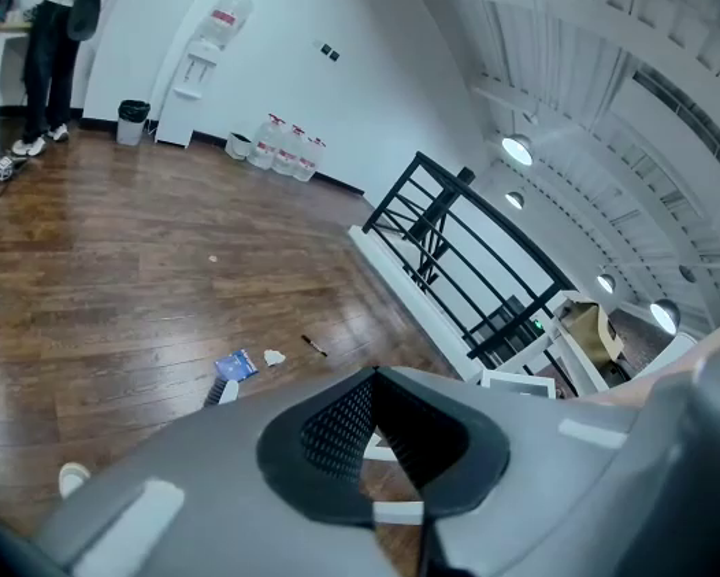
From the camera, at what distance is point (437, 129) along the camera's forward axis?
2835mm

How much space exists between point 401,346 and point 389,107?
2896mm

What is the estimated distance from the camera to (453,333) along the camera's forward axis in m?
1.506

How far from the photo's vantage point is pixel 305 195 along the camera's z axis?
6.422 feet

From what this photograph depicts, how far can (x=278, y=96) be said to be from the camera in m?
1.441

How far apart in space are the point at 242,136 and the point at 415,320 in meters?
2.342

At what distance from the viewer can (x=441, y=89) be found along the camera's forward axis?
2177 mm

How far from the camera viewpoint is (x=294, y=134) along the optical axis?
5.741 ft

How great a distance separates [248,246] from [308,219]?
2.354ft

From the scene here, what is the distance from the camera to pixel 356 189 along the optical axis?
10.070 ft

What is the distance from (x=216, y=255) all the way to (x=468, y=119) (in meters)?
4.627

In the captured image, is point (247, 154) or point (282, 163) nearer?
point (247, 154)

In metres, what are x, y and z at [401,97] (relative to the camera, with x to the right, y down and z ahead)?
(0.538, -2.548, 2.081)

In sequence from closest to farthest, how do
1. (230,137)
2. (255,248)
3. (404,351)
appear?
(255,248)
(404,351)
(230,137)

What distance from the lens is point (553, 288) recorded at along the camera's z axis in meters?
1.030

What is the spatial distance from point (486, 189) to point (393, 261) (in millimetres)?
5225

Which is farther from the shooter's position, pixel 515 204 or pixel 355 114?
pixel 515 204

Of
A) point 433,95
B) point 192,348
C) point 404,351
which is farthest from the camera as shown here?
point 433,95

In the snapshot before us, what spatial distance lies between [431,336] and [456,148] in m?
4.080

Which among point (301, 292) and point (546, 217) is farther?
point (546, 217)

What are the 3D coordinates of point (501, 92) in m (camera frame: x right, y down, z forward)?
(2.160, -2.963, 1.929)

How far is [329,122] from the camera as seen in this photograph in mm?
1956

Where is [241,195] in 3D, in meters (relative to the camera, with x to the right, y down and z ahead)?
(-0.871, -0.659, 1.307)
